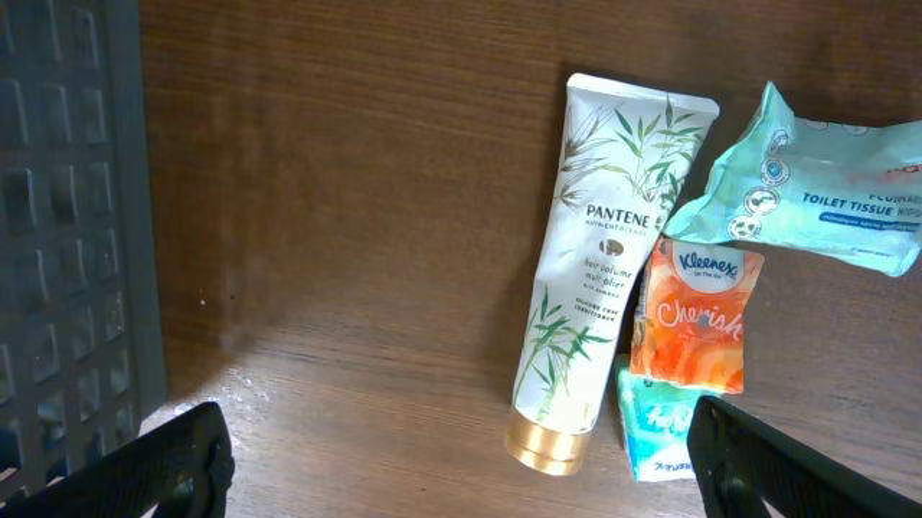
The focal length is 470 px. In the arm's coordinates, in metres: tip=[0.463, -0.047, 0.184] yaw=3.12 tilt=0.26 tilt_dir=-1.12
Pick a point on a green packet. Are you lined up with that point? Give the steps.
Green packet: at (814, 184)
Going straight down, the gripper lands at: (499, 247)
Offset right in the image ≈ 0.144 m
Offset up in the image ≈ 0.043 m
Image right, in the arm's axes = (cos(yaw), sin(yaw)) = (cos(3.12), sin(3.12)) = (-1.000, 0.022)
Image up, in the arm's axes = (-sin(yaw), cos(yaw)) = (-0.022, -1.000)
Move = offset right × image right + offset up × image up = 0.144 × (-1.000, 0.022) + 0.043 × (-0.022, -1.000) = (-0.145, -0.040) m
Target = tip + move = (0.463, -0.047) + (-0.145, -0.040) = (0.318, -0.087) m
Length of the move = √((-0.145)² + (-0.040)²) = 0.150 m
Lined up (within 0.02 m)? 0.150 ≥ 0.02, so no
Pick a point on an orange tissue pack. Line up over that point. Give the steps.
Orange tissue pack: at (699, 281)
Going straight down, the gripper lands at: (499, 247)
Offset right in the image ≈ 0.104 m
Offset up in the image ≈ -0.008 m
Image right, in the arm's axes = (cos(yaw), sin(yaw)) = (cos(3.12), sin(3.12)) = (-1.000, 0.022)
Image up, in the arm's axes = (-sin(yaw), cos(yaw)) = (-0.022, -1.000)
Move = offset right × image right + offset up × image up = 0.104 × (-1.000, 0.022) + (-0.008) × (-0.022, -1.000) = (-0.104, 0.010) m
Target = tip + move = (0.463, -0.047) + (-0.104, 0.010) = (0.359, -0.037) m
Length of the move = √((-0.104)² + 0.010²) = 0.104 m
Lined up to begin with (within 0.02 m)? 0.104 ≥ 0.02, so no
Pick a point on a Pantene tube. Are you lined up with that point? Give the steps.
Pantene tube: at (636, 130)
Going straight down, the gripper lands at: (499, 247)
Offset right in the image ≈ 0.068 m
Offset up in the image ≈ 0.067 m
Image right, in the arm's axes = (cos(yaw), sin(yaw)) = (cos(3.12), sin(3.12)) = (-1.000, 0.022)
Image up, in the arm's axes = (-sin(yaw), cos(yaw)) = (-0.022, -1.000)
Move = offset right × image right + offset up × image up = 0.068 × (-1.000, 0.022) + 0.067 × (-0.022, -1.000) = (-0.069, -0.066) m
Target = tip + move = (0.463, -0.047) + (-0.069, -0.066) = (0.394, -0.113) m
Length of the move = √((-0.069)² + (-0.066)²) = 0.095 m
Lined up (within 0.02 m)? 0.095 ≥ 0.02, so no
